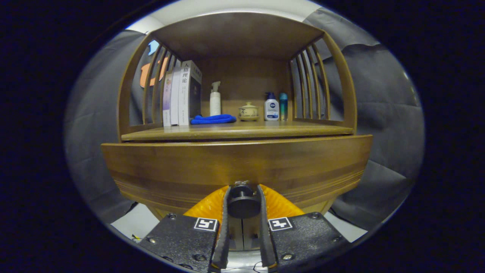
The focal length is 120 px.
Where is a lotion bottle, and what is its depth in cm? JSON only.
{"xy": [271, 107], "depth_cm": 48.2}
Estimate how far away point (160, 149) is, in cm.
13.7
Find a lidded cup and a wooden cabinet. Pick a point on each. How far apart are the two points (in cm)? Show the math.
Lidded cup: at (248, 111), depth ≈ 44.1 cm
Wooden cabinet: at (242, 94), depth ≈ 49.9 cm
Gap in the image plane ≈ 10.5 cm
Depth gap = 49.9 − 44.1 = 5.8 cm
Distance = √(gap in the image plane² + depth gap²) = √(10.5² + 5.8²) = 12.0 cm
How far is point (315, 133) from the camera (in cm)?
18.5
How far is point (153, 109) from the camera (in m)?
0.29
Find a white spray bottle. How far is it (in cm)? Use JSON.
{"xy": [215, 99], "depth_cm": 44.5}
